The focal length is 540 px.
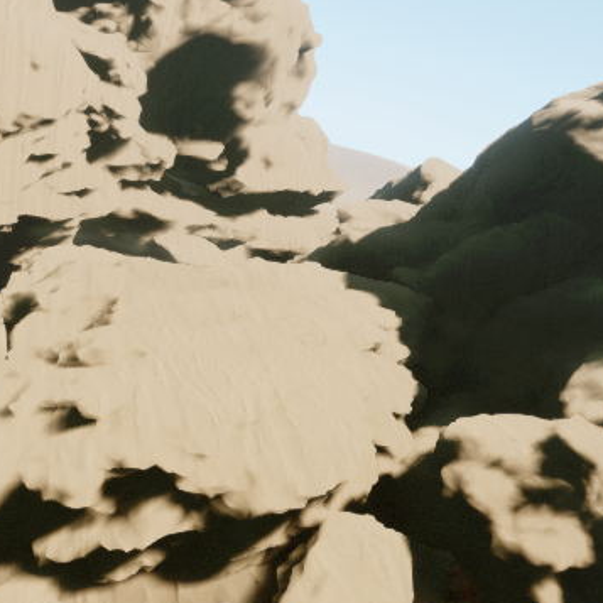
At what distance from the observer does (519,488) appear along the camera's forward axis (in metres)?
24.4

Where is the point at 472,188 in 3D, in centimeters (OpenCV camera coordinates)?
(1781, -1173, 5413)

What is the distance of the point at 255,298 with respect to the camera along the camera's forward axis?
127 ft

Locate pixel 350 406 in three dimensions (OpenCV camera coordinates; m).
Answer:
(2.76, 5.60, 29.01)

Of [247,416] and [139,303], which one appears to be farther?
[139,303]

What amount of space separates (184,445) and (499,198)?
34.3 meters

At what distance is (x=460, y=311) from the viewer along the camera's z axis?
41722mm

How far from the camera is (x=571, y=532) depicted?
22968 millimetres

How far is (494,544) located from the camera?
23514mm

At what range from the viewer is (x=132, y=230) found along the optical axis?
8191cm

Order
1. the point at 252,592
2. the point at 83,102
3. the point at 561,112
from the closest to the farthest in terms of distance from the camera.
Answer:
the point at 252,592 < the point at 561,112 < the point at 83,102

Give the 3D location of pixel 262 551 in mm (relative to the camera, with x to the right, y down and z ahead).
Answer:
(-1646, 11489, 25441)

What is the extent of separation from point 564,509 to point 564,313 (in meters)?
16.2

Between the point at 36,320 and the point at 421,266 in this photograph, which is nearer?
the point at 36,320

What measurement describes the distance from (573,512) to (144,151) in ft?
231

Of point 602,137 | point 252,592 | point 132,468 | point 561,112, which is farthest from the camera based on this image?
point 561,112

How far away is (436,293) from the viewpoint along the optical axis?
145 ft

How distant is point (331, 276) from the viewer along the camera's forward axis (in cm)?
4302

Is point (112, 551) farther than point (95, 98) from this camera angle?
No

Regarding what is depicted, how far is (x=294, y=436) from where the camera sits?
27.2 meters

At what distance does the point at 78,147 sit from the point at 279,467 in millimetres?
52485

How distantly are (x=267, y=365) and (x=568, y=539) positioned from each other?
57.6 feet

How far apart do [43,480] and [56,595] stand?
187 inches
